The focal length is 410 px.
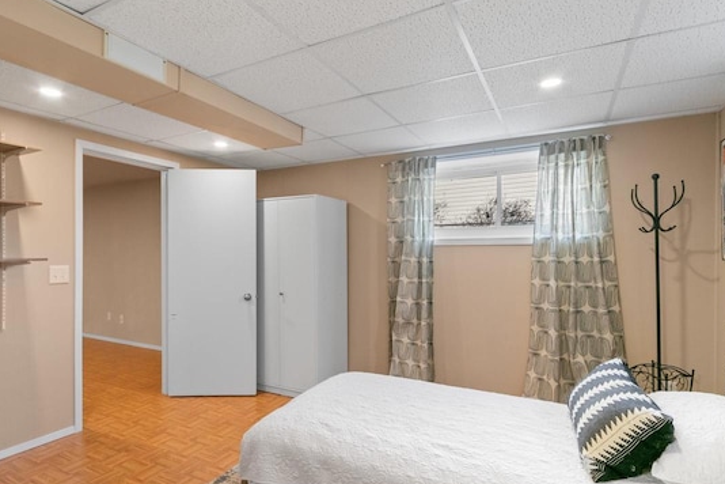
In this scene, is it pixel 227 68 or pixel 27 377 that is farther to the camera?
pixel 27 377

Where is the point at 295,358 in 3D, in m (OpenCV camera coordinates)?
(-0.65, 1.11, 3.86)

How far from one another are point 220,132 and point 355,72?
1193 millimetres

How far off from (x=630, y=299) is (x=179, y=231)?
3851 millimetres

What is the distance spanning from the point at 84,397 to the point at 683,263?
5144mm

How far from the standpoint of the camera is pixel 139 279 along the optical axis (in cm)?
573

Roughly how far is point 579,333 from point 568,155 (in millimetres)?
1428

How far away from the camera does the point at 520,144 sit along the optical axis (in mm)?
3651

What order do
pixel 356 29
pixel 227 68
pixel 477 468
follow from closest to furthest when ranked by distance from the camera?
pixel 477 468 < pixel 356 29 < pixel 227 68

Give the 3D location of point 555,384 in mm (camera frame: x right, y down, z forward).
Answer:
(1518, 1121, 3289)

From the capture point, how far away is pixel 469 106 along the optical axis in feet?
9.41

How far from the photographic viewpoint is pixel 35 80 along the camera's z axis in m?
2.28

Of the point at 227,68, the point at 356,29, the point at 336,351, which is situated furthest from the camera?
the point at 336,351

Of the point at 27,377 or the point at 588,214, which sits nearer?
the point at 27,377

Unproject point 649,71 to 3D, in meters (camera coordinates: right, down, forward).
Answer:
(1.58, -0.94, 2.37)

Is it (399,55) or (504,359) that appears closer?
(399,55)

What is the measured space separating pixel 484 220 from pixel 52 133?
141 inches

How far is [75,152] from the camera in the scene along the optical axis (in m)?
3.08

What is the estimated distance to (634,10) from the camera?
1.79 m

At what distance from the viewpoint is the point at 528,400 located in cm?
219

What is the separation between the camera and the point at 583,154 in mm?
3370

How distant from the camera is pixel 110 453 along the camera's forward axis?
268 cm

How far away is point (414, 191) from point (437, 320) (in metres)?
1.25
